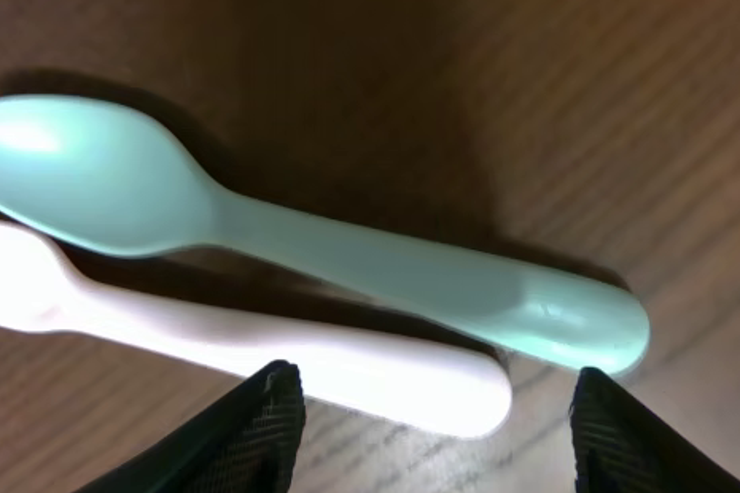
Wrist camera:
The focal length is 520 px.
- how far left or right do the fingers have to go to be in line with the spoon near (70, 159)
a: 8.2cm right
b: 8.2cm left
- b: 8.2cm left
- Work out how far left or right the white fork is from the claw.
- 0.1cm left
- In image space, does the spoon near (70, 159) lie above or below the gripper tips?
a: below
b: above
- b: above
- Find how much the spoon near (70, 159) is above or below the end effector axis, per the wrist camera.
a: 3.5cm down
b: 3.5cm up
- b: 3.5cm up
